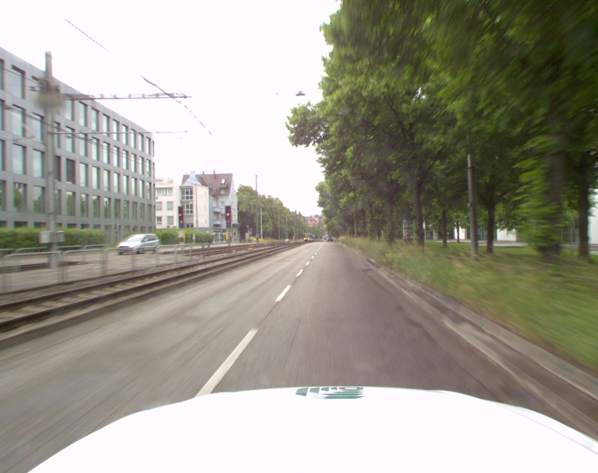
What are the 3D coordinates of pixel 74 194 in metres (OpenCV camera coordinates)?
(-25.00, -4.71, 48.14)

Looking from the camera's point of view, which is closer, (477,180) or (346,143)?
(346,143)

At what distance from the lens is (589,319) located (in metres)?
3.88

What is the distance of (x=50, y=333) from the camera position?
6.69m

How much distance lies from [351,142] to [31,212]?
35.8 metres

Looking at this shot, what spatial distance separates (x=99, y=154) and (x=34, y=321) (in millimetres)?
50811

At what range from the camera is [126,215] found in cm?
6047

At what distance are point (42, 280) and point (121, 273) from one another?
8.49 feet

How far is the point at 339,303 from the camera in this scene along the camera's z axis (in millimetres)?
9236

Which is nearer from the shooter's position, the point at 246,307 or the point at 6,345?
the point at 6,345

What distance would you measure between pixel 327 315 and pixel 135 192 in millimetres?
60734

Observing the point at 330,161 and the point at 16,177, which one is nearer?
the point at 330,161

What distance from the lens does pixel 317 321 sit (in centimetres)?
743

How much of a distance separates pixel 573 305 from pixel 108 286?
12.5 m

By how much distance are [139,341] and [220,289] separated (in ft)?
18.6

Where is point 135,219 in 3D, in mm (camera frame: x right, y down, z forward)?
(-23730, -2436, 62550)

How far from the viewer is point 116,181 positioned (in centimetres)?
5773

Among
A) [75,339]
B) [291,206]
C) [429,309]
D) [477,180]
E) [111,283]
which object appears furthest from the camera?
[291,206]

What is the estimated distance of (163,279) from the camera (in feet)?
52.1

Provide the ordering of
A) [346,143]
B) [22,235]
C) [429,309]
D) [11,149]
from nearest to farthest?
[429,309], [346,143], [22,235], [11,149]

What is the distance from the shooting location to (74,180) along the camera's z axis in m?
48.0

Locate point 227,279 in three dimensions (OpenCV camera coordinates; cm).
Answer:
(-246, 148, 1469)

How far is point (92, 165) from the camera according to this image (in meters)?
51.6
